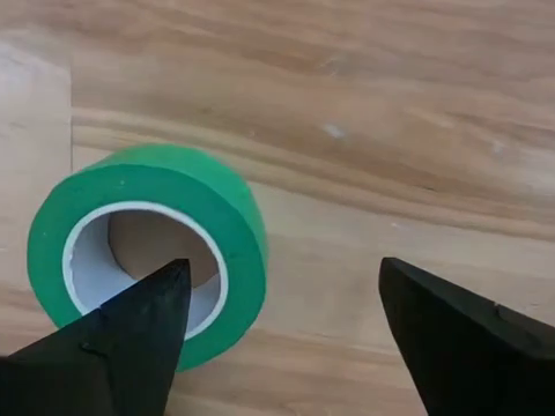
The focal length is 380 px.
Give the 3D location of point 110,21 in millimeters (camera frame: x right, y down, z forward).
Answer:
(-46, -52, 100)

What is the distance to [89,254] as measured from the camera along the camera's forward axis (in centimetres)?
10.7

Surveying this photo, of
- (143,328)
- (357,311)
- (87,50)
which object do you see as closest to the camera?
(143,328)

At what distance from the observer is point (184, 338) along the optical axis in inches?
4.15

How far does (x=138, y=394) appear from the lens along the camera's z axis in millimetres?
69

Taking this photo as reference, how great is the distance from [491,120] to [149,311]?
0.106 m

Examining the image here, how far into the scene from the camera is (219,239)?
97mm

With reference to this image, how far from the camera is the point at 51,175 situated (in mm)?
115

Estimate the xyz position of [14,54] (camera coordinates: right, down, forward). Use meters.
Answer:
(-0.076, -0.044, 0.103)

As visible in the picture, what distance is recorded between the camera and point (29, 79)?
10.5cm

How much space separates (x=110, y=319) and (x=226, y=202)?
3.9 centimetres

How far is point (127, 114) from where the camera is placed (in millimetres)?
109

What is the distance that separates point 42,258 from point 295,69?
87 millimetres

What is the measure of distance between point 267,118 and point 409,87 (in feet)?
0.135

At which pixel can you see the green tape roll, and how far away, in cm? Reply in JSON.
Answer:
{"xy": [148, 251], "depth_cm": 12.4}

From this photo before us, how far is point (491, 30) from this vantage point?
0.340 ft

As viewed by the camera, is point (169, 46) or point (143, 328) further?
point (169, 46)

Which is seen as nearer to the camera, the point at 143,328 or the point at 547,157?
the point at 143,328
